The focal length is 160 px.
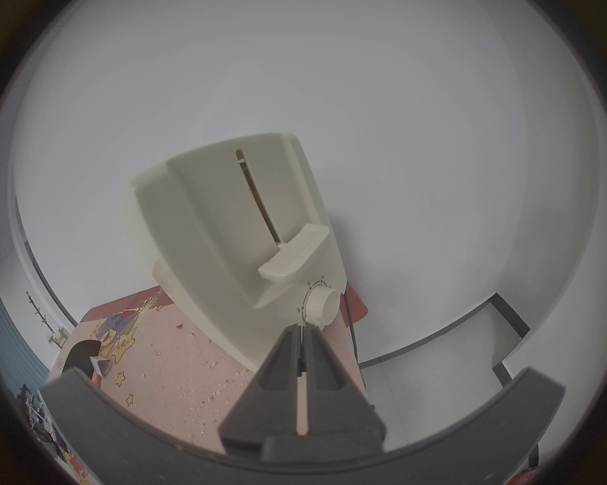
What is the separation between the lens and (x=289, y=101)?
196 millimetres

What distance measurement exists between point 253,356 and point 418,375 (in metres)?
0.96

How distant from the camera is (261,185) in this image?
0.09 meters

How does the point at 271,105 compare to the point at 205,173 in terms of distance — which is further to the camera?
the point at 271,105

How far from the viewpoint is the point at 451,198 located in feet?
0.94

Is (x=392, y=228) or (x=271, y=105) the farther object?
(x=392, y=228)

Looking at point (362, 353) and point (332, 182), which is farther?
point (362, 353)

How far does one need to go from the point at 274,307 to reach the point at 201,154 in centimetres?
8.8

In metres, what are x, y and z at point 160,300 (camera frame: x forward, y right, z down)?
(0.272, -0.306, 0.124)

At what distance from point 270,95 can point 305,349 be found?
29.9 centimetres

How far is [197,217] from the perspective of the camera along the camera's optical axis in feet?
0.20

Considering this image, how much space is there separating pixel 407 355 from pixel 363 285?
66.8 centimetres

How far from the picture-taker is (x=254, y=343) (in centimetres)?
8.3

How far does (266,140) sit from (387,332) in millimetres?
693

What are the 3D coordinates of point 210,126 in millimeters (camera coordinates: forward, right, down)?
(203, -146, -184)

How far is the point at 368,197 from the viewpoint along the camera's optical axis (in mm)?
292

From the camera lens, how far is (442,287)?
436 mm

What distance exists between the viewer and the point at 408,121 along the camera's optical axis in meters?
0.22

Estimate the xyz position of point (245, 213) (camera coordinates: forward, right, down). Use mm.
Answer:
(81, -30, -15)

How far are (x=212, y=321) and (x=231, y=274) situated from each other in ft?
0.08

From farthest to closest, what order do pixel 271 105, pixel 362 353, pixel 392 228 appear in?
pixel 362 353
pixel 392 228
pixel 271 105

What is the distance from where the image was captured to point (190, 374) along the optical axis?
12.5 centimetres

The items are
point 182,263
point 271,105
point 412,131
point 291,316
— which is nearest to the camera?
point 182,263
